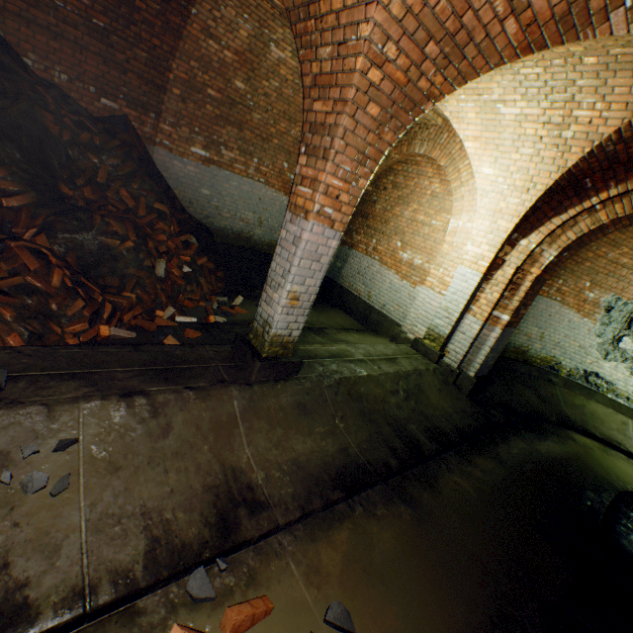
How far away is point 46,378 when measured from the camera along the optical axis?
2.53 m

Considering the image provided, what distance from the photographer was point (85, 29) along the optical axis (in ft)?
15.8

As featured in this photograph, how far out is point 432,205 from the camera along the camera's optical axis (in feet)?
23.3

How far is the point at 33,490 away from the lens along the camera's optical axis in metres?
2.00

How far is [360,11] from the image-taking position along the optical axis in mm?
2232

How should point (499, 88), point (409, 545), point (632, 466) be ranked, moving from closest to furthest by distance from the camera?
1. point (409, 545)
2. point (499, 88)
3. point (632, 466)

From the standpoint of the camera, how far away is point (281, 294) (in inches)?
133

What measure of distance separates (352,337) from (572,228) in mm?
4125

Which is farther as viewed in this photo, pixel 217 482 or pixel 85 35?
pixel 85 35

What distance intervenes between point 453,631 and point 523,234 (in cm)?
533

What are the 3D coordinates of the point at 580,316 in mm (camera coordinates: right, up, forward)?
(6353, -12, 7629)

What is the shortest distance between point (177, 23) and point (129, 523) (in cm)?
682

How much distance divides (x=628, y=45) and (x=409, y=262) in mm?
4698

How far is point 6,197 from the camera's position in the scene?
3764 mm

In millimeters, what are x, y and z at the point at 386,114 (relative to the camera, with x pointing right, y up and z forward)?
(613, 1779, 2783)

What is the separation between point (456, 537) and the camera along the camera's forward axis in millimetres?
3184

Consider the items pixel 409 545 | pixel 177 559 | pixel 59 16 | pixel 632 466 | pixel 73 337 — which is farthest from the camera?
pixel 632 466

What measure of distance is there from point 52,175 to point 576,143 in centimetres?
699

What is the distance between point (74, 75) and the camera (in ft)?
16.7

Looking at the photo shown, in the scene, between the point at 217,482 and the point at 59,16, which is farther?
the point at 59,16

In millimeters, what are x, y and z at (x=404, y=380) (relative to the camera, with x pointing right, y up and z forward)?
(1433, -1044, 5180)

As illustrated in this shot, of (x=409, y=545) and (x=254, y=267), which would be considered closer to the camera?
(x=409, y=545)

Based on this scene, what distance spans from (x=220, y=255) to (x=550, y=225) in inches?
260
